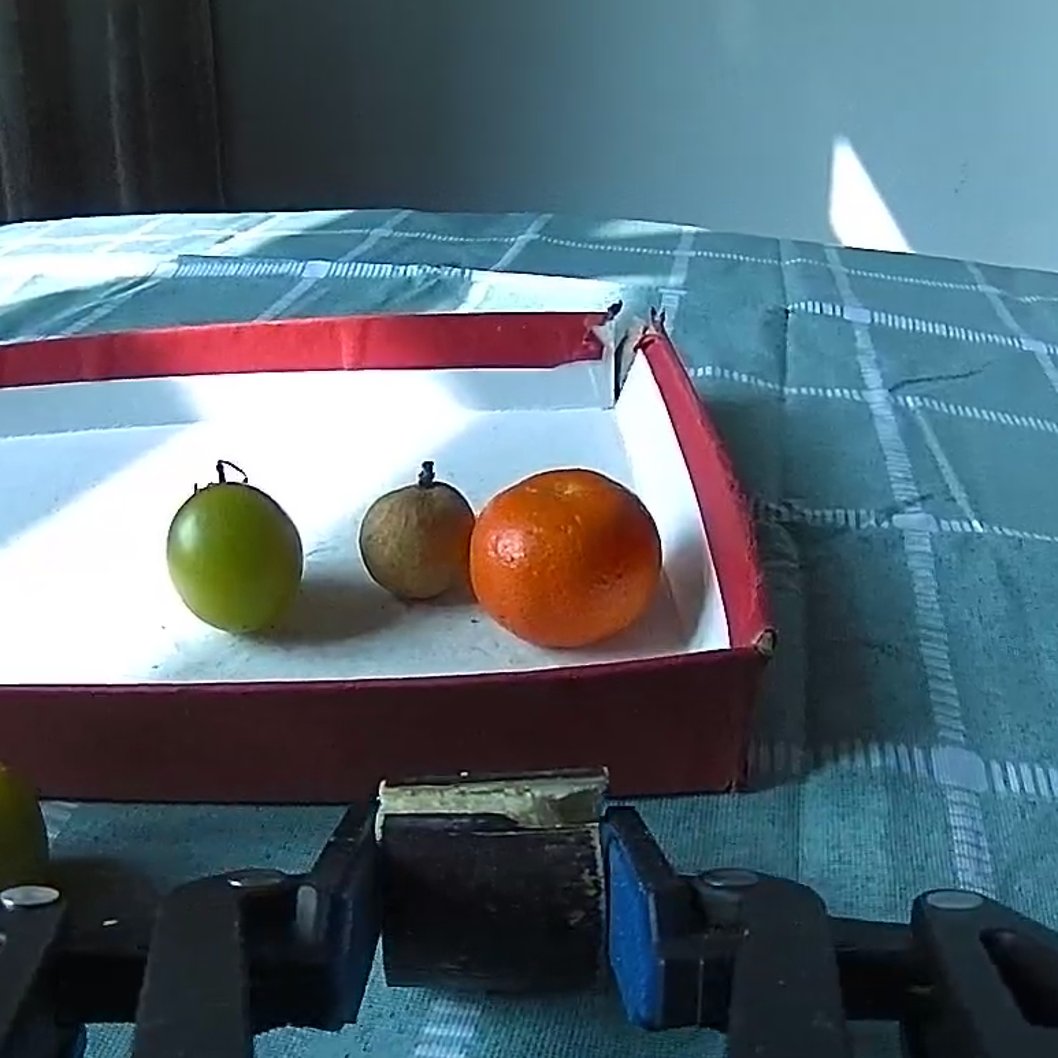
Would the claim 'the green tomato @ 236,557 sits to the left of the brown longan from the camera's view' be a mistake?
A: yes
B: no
B
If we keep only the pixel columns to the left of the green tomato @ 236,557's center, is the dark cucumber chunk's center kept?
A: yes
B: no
B
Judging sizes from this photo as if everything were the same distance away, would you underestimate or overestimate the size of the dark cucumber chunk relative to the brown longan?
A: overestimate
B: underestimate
A
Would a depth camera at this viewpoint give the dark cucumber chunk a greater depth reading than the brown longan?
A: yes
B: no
B
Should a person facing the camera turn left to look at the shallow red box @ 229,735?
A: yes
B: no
B
